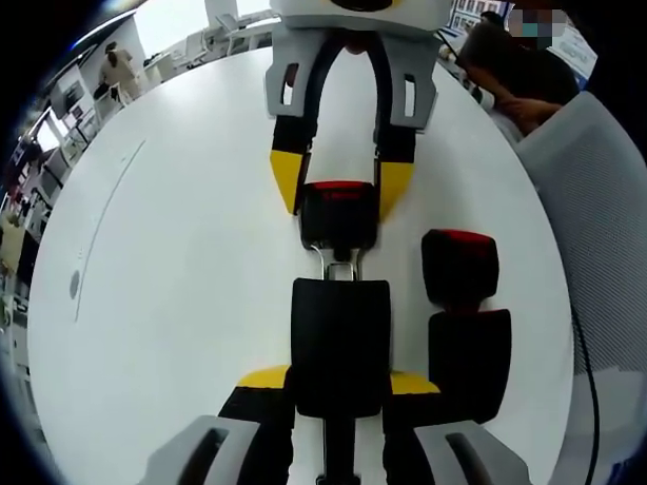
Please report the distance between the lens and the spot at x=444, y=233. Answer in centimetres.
Approx. 12.7 cm.
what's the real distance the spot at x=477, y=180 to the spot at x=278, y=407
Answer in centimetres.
Approx. 25.0 cm.
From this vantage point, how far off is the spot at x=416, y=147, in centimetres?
Approx. 20.5 cm.
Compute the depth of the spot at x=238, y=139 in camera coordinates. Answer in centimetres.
Approx. 22.0 cm.
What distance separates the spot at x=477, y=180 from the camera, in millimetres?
Approx. 187 mm.
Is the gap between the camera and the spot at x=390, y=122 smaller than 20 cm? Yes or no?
Yes.
